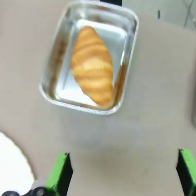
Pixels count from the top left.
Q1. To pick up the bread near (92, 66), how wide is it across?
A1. 6.9 centimetres.

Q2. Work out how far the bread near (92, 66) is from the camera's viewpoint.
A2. 29.3 centimetres.

